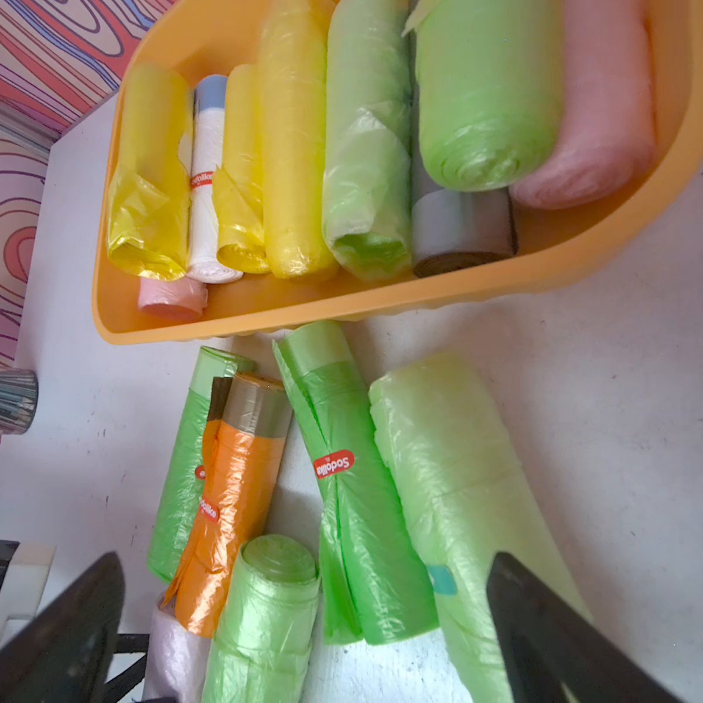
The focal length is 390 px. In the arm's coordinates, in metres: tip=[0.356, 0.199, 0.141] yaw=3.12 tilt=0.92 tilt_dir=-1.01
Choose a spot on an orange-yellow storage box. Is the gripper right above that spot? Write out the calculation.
Orange-yellow storage box: at (369, 304)
Spot straight below the gripper: (427, 532)
Gap right in the picture ≈ -0.007 m
Gap up in the picture ≈ 0.085 m
Picture right, in the arm's axes = (cos(yaw), sin(yaw)) = (cos(3.12), sin(3.12)) = (-1.000, 0.022)
Picture up, in the arm's axes = (-sin(yaw), cos(yaw)) = (-0.022, -1.000)
Move = gap right × picture right + gap up × picture up = -0.007 × (-1.000, 0.022) + 0.085 × (-0.022, -1.000) = (0.005, -0.085) m
New position = tip + move = (0.356, 0.199) + (0.005, -0.085) = (0.361, 0.114) m
Distance to move = √(0.005² + (-0.085)²) = 0.085 m
Lined up (within 0.02 m)? 0.085 ≥ 0.02, so no
